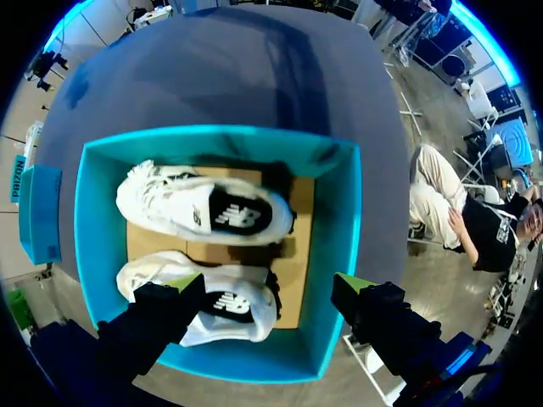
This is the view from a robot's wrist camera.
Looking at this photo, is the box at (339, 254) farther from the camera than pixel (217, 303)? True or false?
false
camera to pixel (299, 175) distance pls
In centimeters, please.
around 29.1 centimeters
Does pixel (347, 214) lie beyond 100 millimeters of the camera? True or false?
true
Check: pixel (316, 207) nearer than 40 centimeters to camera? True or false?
true
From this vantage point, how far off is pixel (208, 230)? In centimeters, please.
around 18.5 centimeters
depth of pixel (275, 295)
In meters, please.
around 0.268 meters
